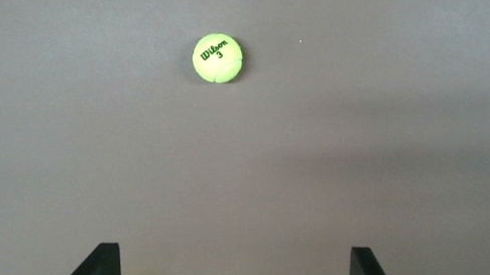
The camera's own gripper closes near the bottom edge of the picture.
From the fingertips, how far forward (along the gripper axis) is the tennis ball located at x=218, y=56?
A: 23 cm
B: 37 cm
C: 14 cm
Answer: B
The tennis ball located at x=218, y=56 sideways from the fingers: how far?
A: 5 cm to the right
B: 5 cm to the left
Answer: B
